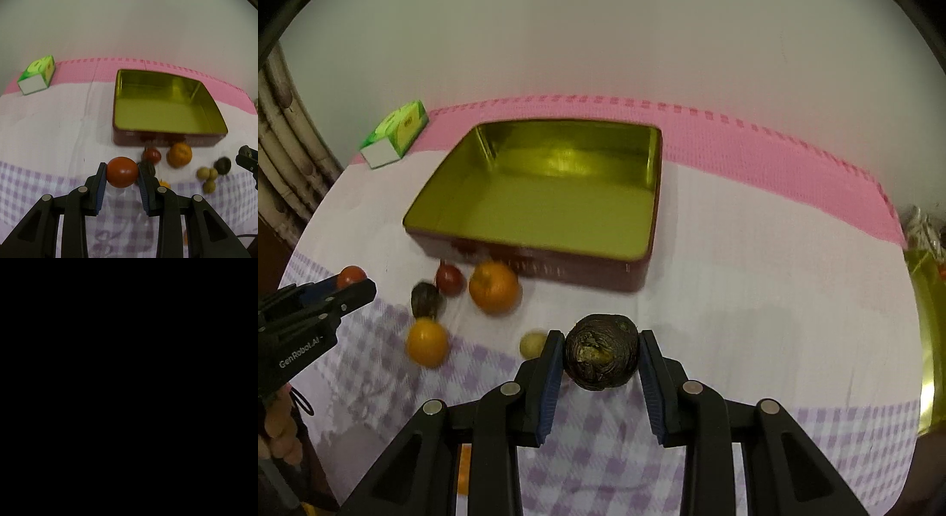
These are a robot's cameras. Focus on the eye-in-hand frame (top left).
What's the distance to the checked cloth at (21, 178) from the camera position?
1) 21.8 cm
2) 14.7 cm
2) 14.7 cm
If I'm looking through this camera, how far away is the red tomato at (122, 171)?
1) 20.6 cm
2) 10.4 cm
2) 10.4 cm
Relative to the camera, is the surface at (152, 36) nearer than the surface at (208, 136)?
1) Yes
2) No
2) No
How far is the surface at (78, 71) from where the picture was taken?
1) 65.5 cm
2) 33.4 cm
2) 33.4 cm
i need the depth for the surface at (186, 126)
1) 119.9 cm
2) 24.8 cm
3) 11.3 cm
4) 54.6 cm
2) 24.8 cm
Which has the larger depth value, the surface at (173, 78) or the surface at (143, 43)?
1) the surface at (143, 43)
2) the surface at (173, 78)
1) the surface at (143, 43)
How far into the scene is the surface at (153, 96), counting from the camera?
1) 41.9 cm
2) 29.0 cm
2) 29.0 cm
